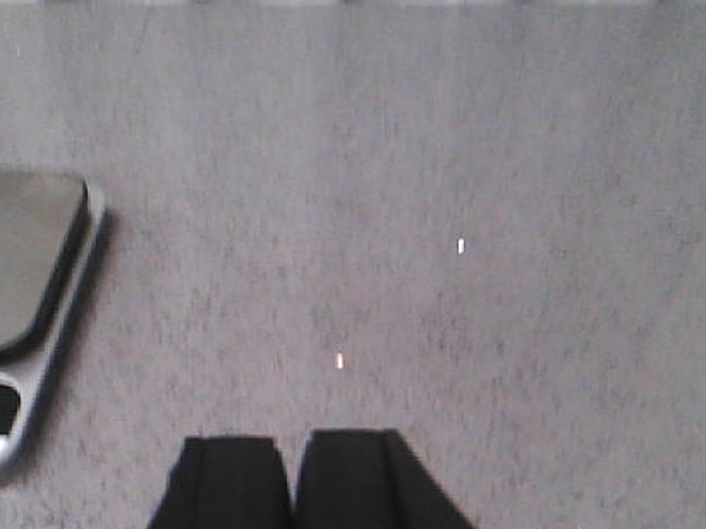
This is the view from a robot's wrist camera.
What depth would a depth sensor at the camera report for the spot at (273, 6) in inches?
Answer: 29.0 inches
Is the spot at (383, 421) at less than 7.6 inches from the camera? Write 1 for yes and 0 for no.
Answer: 0
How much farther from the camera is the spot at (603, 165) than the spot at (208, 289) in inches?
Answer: 4.3 inches
